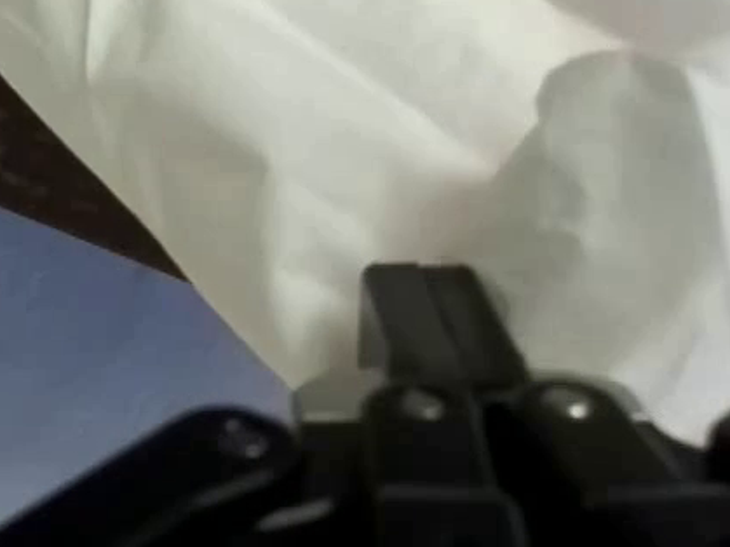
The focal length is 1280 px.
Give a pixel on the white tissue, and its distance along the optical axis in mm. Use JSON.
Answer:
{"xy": [330, 65], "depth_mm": 186}

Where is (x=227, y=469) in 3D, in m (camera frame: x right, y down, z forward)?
(-0.013, 0.018, 0.116)

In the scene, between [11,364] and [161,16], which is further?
[11,364]

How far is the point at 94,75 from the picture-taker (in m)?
0.185

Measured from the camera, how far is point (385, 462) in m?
0.119

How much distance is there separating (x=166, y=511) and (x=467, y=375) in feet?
0.140

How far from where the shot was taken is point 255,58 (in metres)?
0.183

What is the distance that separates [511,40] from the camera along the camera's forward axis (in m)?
0.193

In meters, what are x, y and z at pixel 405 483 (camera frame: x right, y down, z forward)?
(0.003, 0.018, 0.111)

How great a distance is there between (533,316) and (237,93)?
0.172 ft

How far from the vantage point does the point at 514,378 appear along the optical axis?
14.0cm

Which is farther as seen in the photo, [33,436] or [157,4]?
[33,436]

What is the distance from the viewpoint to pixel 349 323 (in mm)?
178

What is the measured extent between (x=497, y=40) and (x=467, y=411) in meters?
0.080

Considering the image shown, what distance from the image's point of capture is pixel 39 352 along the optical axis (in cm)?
81.8

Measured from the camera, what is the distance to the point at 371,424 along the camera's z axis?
5.01 inches

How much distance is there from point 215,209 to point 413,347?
0.051 metres
